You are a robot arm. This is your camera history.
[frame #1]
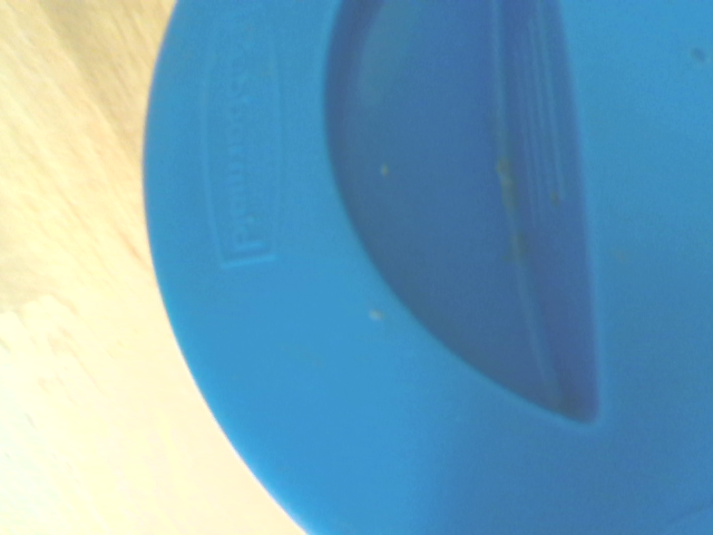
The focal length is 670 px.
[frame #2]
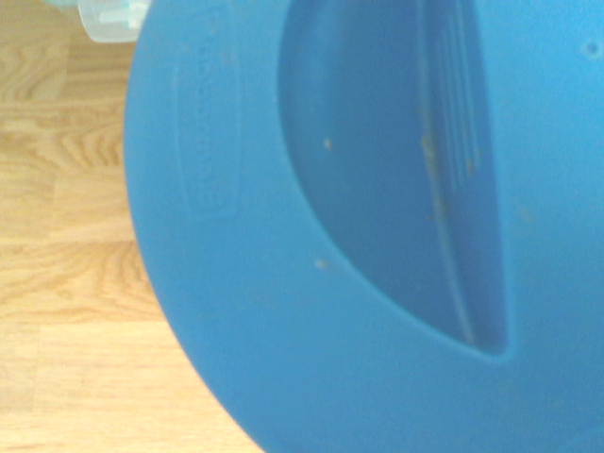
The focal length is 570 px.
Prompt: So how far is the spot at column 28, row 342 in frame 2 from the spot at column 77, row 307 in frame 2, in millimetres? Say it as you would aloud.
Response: thirty-four millimetres

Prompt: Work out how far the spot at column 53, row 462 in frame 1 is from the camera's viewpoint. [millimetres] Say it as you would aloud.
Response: three hundred seventy-one millimetres

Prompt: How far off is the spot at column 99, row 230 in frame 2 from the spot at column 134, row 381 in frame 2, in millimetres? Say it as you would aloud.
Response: ninety-five millimetres

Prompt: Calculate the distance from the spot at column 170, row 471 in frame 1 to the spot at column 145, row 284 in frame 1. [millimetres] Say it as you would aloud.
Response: one hundred thirty millimetres

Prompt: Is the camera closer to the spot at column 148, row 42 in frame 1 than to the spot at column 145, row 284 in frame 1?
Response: yes

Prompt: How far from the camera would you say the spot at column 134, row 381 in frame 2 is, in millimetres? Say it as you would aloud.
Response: three hundred thirty-four millimetres

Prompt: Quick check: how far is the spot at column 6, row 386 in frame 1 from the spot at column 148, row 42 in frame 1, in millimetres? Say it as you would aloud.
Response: one hundred eighty-six millimetres

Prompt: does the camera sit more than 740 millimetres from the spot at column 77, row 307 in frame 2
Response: no

